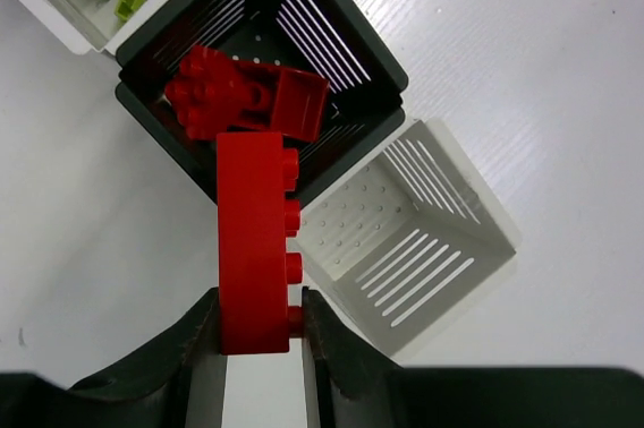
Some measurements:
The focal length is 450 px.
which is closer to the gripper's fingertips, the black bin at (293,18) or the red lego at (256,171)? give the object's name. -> red lego
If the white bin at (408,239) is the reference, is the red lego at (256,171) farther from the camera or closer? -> closer
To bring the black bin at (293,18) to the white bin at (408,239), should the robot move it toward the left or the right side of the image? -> right
